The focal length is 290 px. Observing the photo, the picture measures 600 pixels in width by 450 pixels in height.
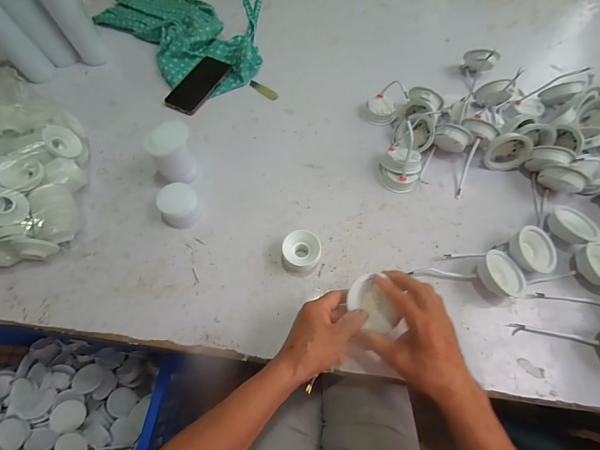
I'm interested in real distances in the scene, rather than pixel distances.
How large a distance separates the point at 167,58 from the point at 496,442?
2.791ft

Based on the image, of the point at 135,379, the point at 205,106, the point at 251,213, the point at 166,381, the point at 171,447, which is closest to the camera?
the point at 171,447

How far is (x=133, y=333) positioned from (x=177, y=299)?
7.5 centimetres

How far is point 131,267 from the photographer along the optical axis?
0.463 meters

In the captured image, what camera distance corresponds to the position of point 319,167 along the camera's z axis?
0.552 meters

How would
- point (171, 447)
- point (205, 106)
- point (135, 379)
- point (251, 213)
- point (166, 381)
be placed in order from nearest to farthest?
point (171, 447), point (251, 213), point (205, 106), point (166, 381), point (135, 379)

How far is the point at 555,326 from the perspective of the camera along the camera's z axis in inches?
16.27

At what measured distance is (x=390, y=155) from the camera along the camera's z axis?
516mm

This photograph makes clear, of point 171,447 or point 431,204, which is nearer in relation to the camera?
point 171,447

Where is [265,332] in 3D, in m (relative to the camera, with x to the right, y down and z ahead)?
(-0.049, 0.154, 0.415)

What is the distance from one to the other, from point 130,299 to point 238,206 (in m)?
0.220

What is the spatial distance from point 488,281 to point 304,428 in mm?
352

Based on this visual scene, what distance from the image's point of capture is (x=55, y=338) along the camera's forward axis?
2.679ft

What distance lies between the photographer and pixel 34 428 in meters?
0.715

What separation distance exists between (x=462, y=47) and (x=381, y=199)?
1.685 feet

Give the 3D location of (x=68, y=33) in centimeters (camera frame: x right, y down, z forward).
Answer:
(-50.3, -41.5, 62.7)

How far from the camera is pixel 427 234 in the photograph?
0.485 meters

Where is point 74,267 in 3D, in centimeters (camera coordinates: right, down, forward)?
(-36.3, 6.8, 46.6)

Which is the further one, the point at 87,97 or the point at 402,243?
the point at 87,97

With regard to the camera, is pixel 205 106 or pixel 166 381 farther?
pixel 166 381

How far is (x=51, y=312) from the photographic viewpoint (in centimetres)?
43.6

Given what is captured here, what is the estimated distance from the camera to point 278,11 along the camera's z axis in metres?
0.793

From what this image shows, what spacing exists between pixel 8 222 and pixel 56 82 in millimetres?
432
